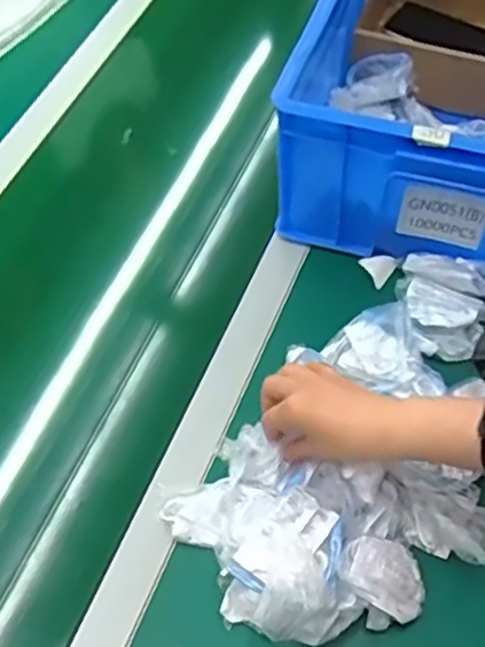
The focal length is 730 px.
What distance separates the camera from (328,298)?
73.5cm

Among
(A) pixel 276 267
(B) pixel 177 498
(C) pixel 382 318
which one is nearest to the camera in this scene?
(B) pixel 177 498

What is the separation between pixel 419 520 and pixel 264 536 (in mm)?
133

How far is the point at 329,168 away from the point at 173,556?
37.4 centimetres

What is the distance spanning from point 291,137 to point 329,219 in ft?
0.319

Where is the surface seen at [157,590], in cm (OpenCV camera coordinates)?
(-6.6, 21.0, 55.7)

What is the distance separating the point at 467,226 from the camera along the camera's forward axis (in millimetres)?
694

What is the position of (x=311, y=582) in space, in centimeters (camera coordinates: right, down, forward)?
(4.8, 17.9, 48.8)

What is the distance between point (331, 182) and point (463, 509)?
0.323 m

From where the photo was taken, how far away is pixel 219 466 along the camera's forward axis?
2.025 ft

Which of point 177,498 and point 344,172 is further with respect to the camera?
point 344,172

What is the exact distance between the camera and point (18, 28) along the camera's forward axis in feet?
3.278

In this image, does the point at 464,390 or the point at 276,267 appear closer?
the point at 464,390

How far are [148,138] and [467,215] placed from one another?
42.74 inches

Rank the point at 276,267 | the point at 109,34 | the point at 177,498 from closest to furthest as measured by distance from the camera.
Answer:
the point at 177,498
the point at 276,267
the point at 109,34

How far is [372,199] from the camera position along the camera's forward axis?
27.61 inches

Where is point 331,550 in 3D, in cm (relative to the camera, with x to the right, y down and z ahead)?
(6.6, 16.7, 52.2)

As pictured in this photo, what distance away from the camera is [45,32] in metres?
1.024

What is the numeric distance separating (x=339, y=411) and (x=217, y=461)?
0.480 feet

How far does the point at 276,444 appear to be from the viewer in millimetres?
582

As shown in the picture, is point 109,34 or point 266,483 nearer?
point 266,483

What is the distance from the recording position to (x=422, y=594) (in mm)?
538

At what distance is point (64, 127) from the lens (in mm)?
1510
